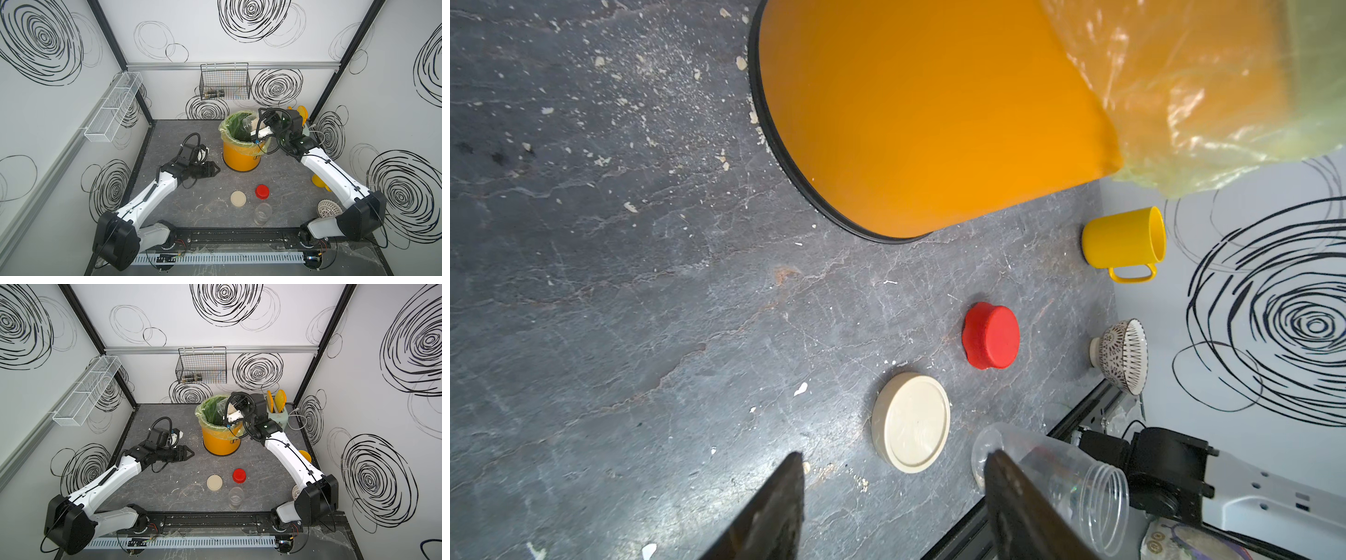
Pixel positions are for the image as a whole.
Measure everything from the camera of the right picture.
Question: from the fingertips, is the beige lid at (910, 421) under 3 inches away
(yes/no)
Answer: No

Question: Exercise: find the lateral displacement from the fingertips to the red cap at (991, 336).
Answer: Right: 10.3 centimeters

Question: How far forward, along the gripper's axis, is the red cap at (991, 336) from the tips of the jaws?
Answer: ~21.3 centimeters

